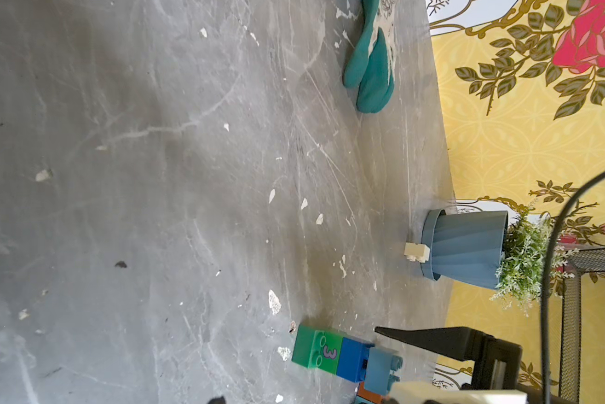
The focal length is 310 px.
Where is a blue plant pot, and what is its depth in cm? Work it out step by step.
Location: (463, 239)
Edge pixels: (457, 279), (467, 213)
Size in pixels = √((467 - 457)² + (279 - 213)²) = 67 px
True size ≈ 11.6 cm
Depth = focal length · true size / size in pixels = 310 · 11.6 / 67 = 53.7 cm
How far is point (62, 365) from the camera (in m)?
0.139
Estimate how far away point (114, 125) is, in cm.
14.7
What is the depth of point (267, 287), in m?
0.245
